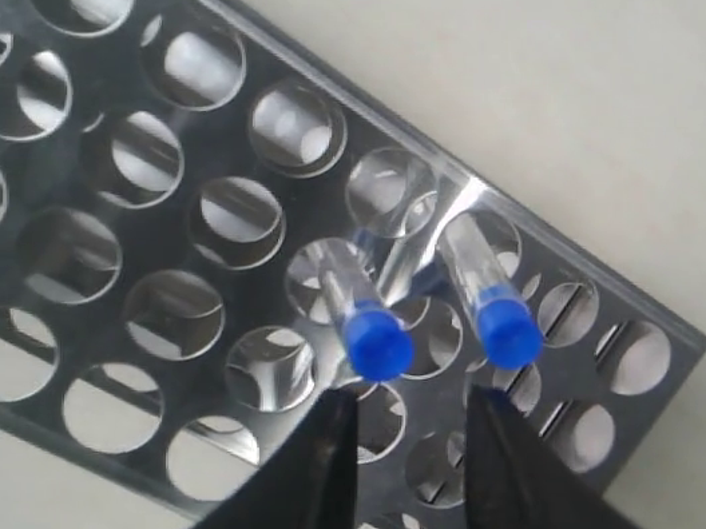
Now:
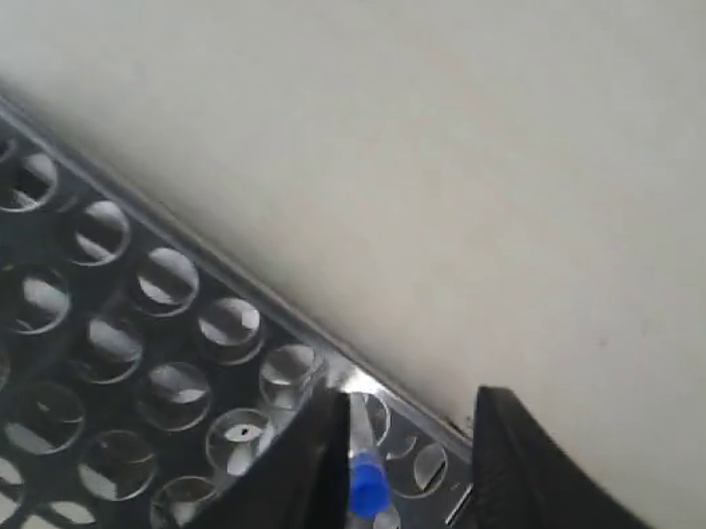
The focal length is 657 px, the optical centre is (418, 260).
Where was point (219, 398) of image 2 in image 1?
[296, 225]
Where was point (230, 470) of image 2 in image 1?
[315, 320]
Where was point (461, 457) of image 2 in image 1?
[621, 295]
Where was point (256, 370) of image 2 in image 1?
[340, 185]
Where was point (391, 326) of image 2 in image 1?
[491, 149]
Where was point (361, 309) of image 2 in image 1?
[454, 128]
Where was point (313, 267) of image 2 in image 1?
[390, 77]
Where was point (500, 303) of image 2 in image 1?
[628, 113]
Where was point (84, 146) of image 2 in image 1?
out of view
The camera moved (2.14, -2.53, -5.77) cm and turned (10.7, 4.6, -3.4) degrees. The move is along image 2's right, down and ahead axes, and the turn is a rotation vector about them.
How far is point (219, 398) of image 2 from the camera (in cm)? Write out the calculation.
Match in image 1: (296, 225)
Lens distortion: small
Without the rotation = (296, 225) rotated by (-10.7, -4.6, 3.4) degrees = (238, 340)
Disparity in y = 340 - 398 = -58 px
Pixels from centre = 340 - 260 = 80 px
Depth = (focal length × move down - pixels from centre × move ahead) / disparity = (657 × (-2.53) - 80 × (-5.77)) / (-58) = (-1662.21 - (-461.6)) / (-58) = -1200.61 / (-58) = 20.7 cm
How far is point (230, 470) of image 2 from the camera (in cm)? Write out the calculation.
Match in image 1: (315, 320)
Lens distortion: small
Without the rotation = (315, 320) rotated by (-10.7, -4.6, 3.4) degrees = (248, 441)
Disparity in y = 441 - 470 = -29 px
Pixels from centre = 441 - 260 = 181 px
Depth = (focal length × move down - pixels from centre × move ahead) / disparity = (657 × (-2.53) - 181 × (-5.77)) / (-29) = (-1662.21 - (-1044.37)) / (-29) = -617.84 / (-29) = 21.3 cm
